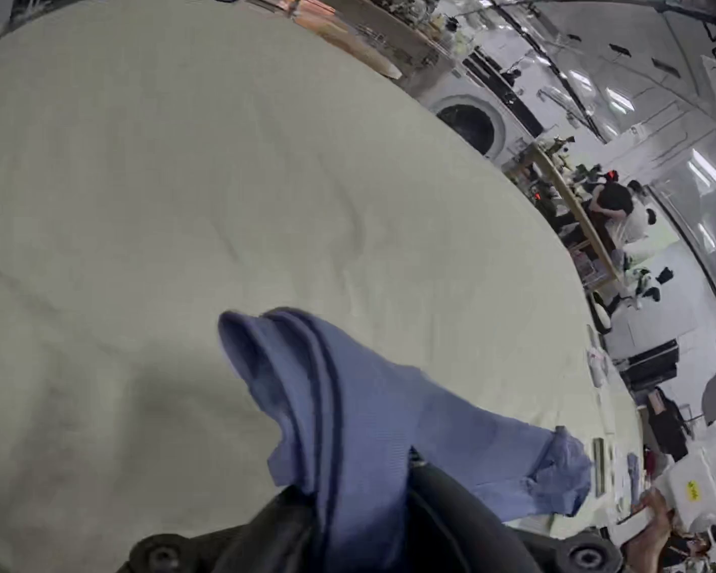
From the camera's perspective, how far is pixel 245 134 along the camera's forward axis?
28.0 cm

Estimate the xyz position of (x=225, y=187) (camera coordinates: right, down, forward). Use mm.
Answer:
(-119, -91, 235)

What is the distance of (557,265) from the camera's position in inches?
35.18

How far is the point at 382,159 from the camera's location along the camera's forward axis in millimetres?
436

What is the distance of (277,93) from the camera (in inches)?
14.13

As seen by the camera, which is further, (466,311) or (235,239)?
(466,311)

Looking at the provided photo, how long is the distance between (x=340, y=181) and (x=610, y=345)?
213.84 inches

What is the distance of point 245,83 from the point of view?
1.073 feet

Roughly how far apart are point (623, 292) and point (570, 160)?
3.823 m

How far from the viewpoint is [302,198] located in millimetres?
287

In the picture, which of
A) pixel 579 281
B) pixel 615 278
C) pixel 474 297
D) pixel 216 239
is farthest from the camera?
pixel 615 278

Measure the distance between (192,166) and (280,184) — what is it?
9.0cm

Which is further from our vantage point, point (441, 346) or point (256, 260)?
point (441, 346)

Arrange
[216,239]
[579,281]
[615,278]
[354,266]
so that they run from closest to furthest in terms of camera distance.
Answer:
1. [216,239]
2. [354,266]
3. [579,281]
4. [615,278]

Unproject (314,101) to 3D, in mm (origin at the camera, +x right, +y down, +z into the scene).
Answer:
(-72, -302, 409)

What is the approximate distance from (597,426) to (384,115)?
963 millimetres

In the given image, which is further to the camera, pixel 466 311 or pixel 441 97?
pixel 441 97

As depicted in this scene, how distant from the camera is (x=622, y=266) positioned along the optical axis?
2922mm

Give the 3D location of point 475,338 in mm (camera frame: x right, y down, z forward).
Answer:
(157, 68, 361)

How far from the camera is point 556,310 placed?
2.125ft

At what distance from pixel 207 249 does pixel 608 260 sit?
2636mm

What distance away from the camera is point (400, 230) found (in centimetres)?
36.7

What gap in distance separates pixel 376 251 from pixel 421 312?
0.280 ft
